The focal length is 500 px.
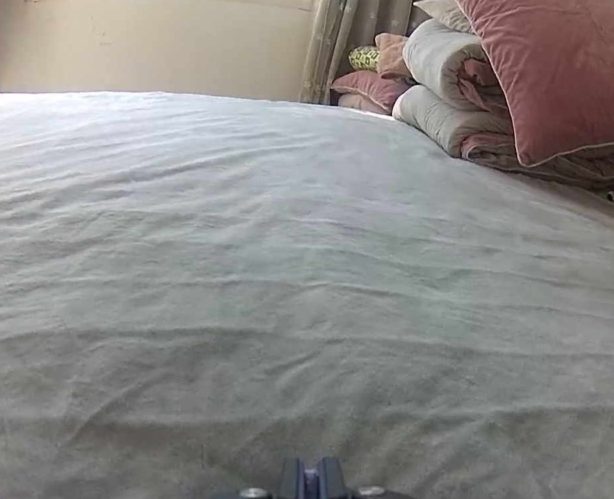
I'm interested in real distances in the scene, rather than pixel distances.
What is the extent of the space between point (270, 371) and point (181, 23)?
2413mm

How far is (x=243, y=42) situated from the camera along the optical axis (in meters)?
2.317

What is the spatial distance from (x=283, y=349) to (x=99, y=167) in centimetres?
36.1

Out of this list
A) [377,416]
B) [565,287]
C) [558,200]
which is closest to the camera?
[377,416]

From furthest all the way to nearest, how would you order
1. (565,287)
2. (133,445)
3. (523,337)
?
(565,287)
(523,337)
(133,445)

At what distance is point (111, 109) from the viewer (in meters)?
0.950

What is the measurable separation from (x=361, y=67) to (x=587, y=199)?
4.950ft

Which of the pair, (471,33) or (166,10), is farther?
(166,10)

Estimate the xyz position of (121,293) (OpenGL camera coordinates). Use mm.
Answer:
(-98, -20, -250)

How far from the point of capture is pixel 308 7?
7.587 feet

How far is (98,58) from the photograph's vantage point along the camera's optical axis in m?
2.186

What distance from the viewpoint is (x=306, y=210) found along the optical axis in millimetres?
433

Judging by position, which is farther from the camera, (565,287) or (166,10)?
(166,10)

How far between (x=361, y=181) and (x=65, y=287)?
404 mm

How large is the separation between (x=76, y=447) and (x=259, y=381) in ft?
0.261

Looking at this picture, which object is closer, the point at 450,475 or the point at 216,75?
the point at 450,475

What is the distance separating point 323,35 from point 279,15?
0.929 feet

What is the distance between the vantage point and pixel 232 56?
2.327 m

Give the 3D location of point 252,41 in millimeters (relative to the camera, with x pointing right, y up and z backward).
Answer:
(-264, 1043, -2320)

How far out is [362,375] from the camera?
21.1 centimetres

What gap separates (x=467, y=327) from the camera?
276 millimetres

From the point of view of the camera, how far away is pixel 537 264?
1.381ft

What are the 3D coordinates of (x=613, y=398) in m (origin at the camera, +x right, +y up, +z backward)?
(0.169, -0.073, -0.227)
